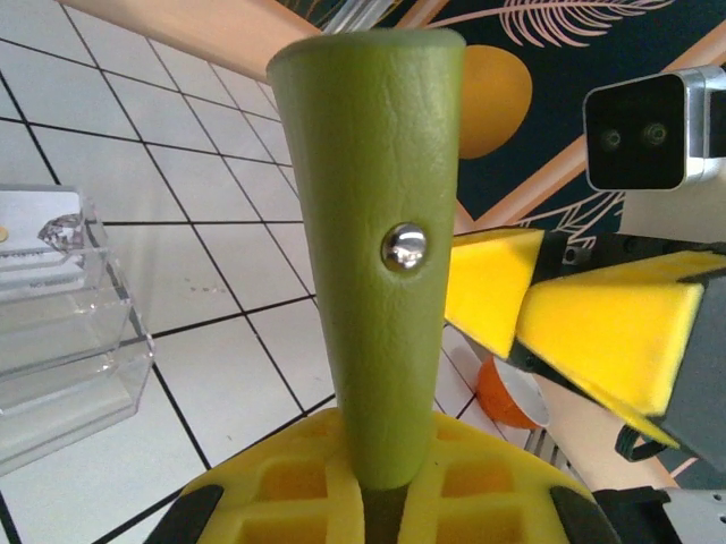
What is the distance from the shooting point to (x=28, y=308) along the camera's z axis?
0.256m

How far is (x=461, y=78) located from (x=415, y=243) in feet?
0.060

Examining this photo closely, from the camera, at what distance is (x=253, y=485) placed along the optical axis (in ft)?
0.230

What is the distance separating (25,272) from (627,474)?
0.770 m

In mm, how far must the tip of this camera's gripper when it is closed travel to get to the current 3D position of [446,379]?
503

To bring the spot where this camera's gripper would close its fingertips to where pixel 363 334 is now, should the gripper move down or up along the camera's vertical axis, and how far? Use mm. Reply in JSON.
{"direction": "up", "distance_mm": 27}

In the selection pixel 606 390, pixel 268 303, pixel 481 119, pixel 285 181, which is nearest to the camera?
pixel 606 390

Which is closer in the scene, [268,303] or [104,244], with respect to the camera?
[104,244]

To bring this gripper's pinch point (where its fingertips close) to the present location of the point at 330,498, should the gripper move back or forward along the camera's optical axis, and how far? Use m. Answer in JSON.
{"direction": "back", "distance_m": 0.032}

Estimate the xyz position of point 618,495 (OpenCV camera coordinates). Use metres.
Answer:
(0.215, 0.185, 0.371)

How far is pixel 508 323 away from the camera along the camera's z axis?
0.189 metres

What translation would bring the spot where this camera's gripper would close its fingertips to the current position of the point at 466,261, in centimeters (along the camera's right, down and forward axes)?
(4.0, -3.9, 8.2)

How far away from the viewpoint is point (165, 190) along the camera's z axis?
0.410 metres

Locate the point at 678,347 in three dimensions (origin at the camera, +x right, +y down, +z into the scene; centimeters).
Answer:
(7.5, 1.7, 10.5)

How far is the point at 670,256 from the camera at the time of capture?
132mm

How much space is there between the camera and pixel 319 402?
0.387m

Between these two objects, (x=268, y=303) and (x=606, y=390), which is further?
(x=268, y=303)

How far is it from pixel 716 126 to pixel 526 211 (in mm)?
563

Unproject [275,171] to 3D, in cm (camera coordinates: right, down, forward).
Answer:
(-11.3, -13.5, 58.8)

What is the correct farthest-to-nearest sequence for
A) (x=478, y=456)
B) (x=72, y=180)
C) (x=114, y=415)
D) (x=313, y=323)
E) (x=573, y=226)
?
(x=573, y=226)
(x=313, y=323)
(x=72, y=180)
(x=114, y=415)
(x=478, y=456)

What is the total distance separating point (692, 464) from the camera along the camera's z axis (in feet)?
2.012

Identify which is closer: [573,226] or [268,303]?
[268,303]

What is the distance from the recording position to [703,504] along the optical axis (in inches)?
13.91

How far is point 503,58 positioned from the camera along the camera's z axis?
0.701m

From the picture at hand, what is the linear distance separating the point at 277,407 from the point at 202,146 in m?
0.311

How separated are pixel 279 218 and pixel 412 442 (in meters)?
0.482

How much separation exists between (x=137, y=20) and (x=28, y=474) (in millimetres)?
558
